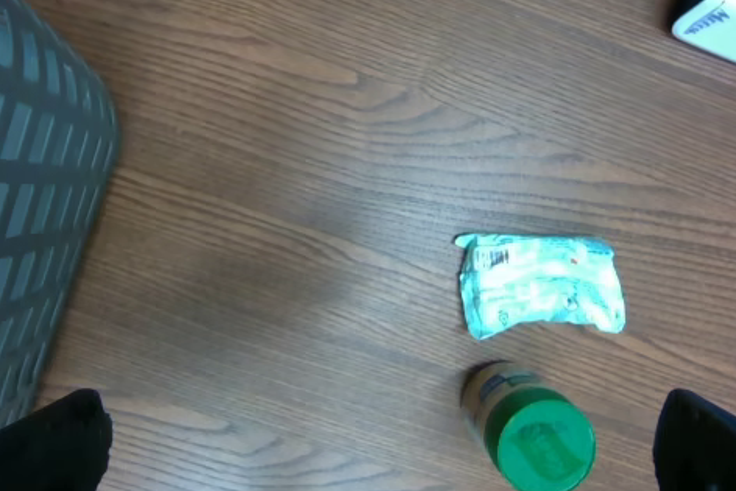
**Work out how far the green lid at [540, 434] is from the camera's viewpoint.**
32.1 centimeters

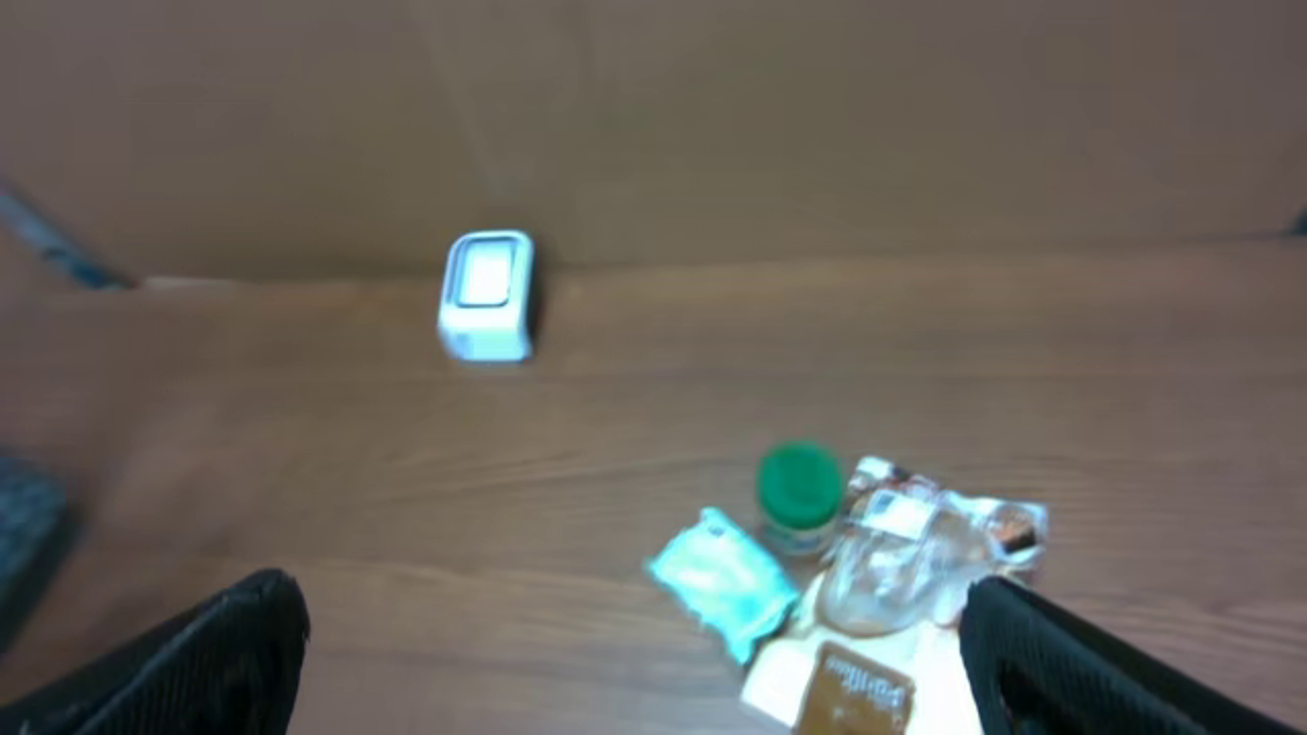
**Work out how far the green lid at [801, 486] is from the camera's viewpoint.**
49.6 centimeters

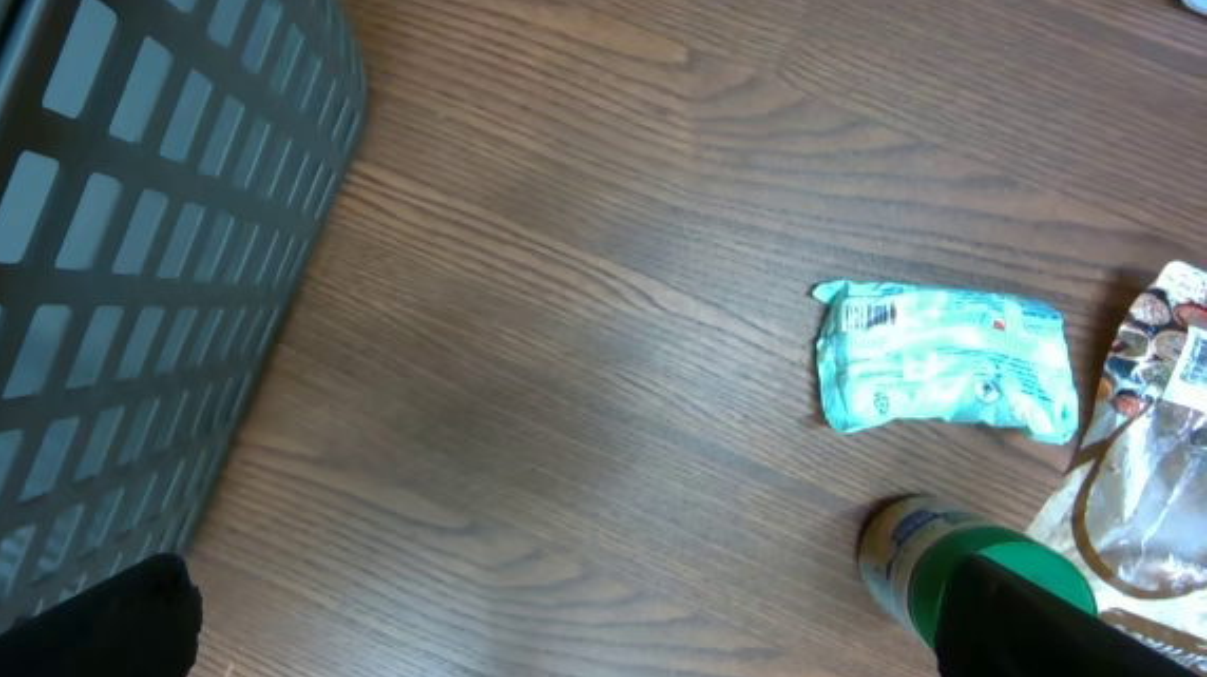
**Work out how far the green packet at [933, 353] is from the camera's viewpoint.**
33.9 centimeters

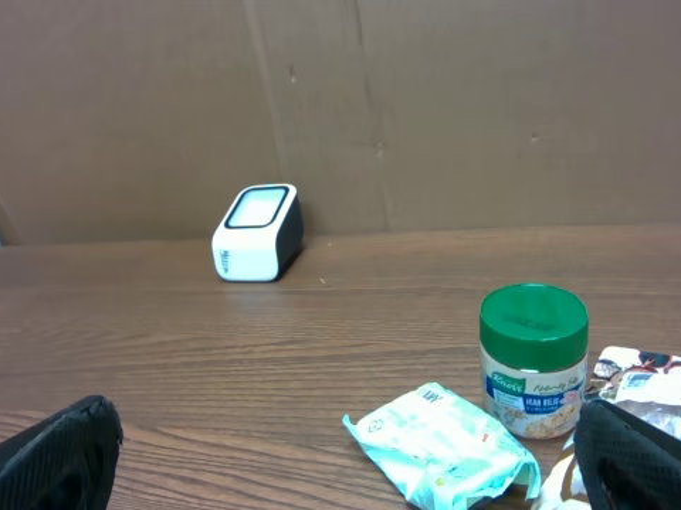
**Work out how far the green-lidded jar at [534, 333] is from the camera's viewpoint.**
27.4 centimeters

